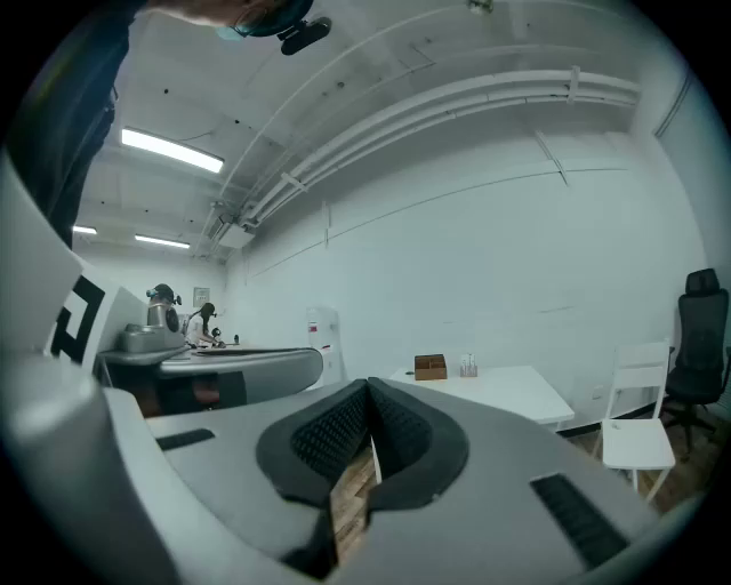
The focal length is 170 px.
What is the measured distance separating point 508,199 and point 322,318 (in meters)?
2.00

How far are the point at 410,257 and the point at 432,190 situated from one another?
665 mm

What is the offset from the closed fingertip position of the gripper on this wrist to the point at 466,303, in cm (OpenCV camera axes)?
(75.6, 4.0, 109.4)

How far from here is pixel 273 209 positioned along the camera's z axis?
216.2cm

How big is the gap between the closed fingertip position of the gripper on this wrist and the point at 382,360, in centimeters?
155.8

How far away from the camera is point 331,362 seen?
1.68 m

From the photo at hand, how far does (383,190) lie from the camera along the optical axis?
1.67 m

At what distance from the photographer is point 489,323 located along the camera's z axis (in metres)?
1.10

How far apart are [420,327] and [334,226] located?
150.6cm

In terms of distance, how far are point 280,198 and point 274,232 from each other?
995mm

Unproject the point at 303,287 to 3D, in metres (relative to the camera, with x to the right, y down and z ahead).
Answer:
(-0.855, -0.049, 2.220)

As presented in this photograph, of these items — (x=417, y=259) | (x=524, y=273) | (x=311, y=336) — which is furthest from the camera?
(x=311, y=336)

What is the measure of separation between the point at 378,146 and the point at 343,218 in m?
0.87

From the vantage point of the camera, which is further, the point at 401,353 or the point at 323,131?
the point at 323,131

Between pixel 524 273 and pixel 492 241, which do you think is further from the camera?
pixel 492 241

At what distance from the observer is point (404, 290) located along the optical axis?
147.6 cm

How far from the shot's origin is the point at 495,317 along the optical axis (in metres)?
1.08

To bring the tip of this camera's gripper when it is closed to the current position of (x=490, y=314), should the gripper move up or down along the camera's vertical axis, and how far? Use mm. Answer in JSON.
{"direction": "down", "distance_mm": 120}

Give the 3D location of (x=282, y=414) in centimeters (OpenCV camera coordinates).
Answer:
(-3.7, 5.4, 6.2)

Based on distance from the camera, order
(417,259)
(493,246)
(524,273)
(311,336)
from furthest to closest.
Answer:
(311,336) → (417,259) → (493,246) → (524,273)

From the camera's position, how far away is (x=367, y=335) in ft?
5.40

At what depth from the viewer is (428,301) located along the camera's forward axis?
135.8cm

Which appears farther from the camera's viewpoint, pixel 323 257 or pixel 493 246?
pixel 323 257

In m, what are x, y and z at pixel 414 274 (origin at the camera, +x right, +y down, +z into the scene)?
(0.398, -0.139, 1.442)

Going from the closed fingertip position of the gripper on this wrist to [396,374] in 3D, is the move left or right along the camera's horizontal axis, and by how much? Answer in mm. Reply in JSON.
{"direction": "right", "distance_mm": 214}

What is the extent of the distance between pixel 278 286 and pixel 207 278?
11.414ft

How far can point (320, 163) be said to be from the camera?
160.4cm
